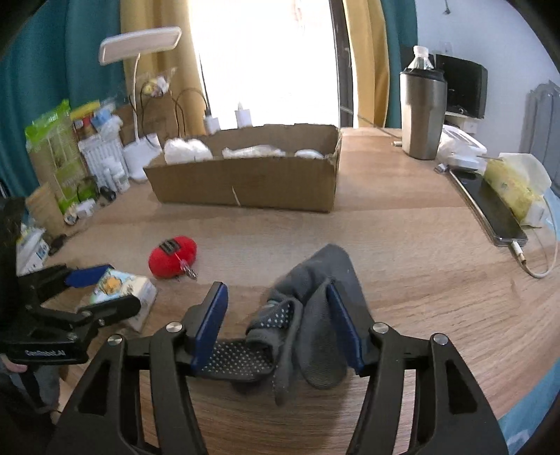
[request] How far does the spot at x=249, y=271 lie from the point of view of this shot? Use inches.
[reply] 7.3
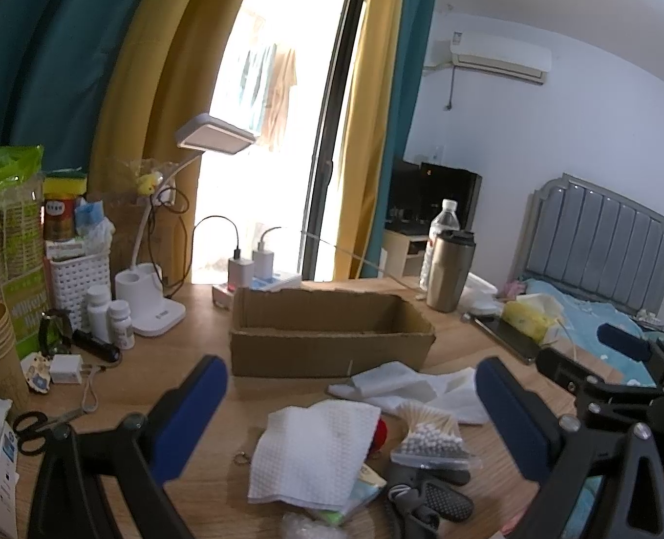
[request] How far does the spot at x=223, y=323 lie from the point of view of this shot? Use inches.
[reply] 17.7
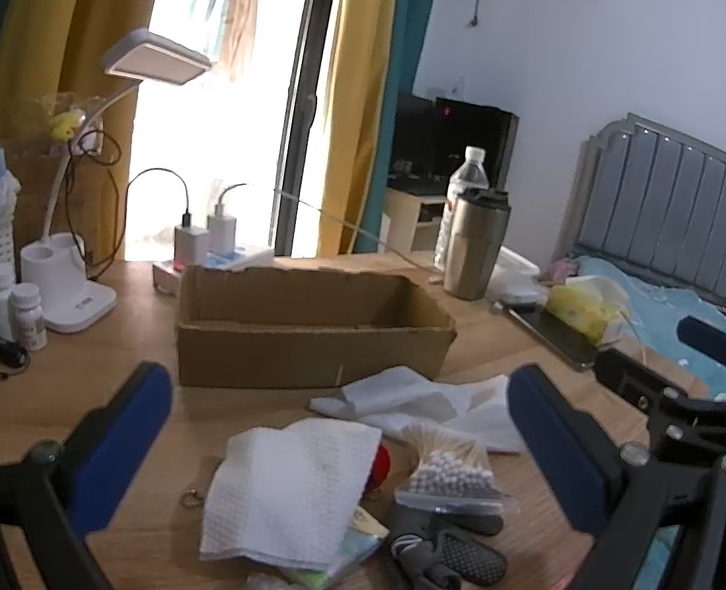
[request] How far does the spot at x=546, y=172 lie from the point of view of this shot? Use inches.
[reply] 82.4
